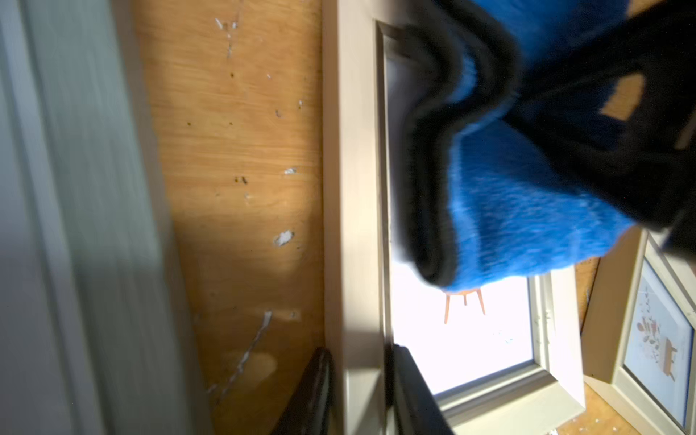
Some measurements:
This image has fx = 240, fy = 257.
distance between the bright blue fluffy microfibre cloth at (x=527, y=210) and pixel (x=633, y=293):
6 in
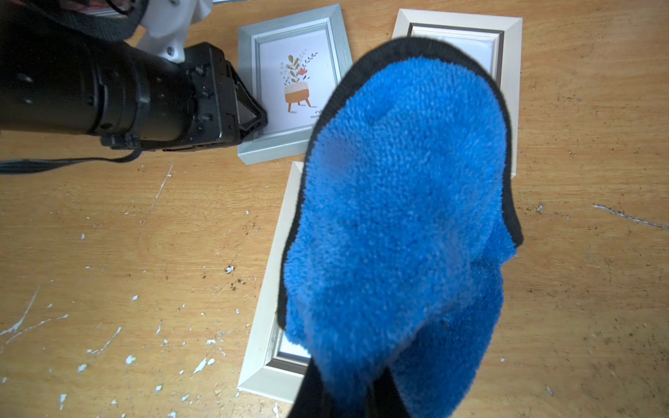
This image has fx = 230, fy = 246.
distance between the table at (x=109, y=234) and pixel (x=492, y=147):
14 in
